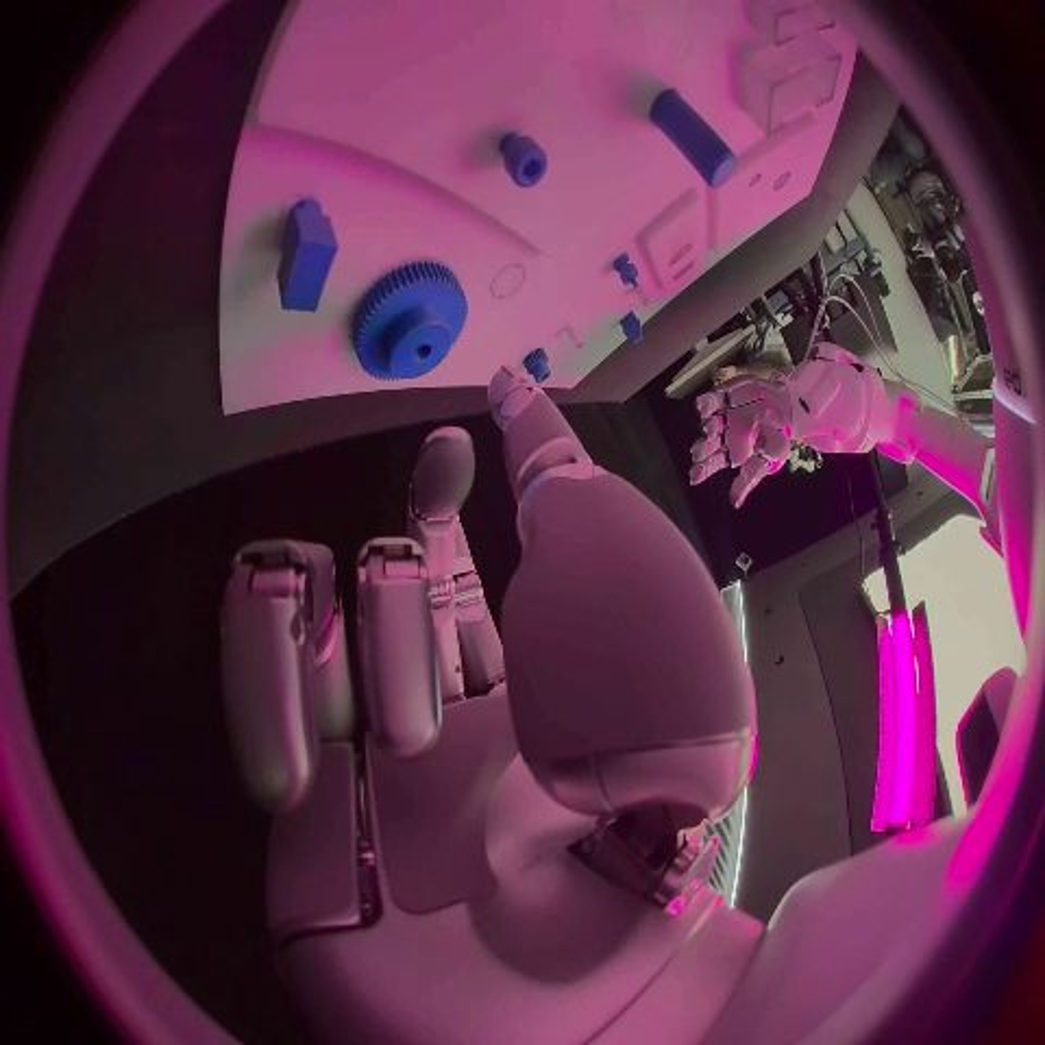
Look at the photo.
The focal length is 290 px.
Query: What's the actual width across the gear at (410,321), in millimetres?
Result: The width of the gear at (410,321) is 57 mm.
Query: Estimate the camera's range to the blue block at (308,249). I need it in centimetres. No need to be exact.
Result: The camera is separated from the blue block at (308,249) by 6 cm.
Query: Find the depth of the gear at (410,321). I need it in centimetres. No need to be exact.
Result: Looking through the camera, the gear at (410,321) is about 12 cm away.
